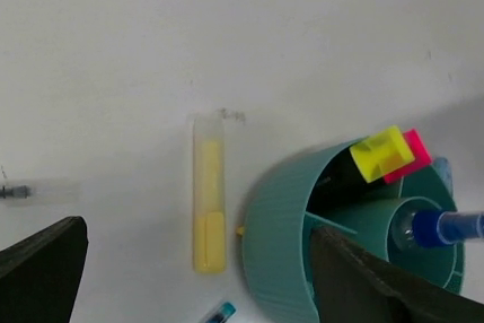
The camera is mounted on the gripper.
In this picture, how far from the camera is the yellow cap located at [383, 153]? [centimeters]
28.1 cm
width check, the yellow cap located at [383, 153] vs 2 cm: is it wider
Yes
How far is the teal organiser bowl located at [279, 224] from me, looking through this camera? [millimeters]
288 mm
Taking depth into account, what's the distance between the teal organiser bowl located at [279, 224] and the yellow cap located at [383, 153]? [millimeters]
80 mm
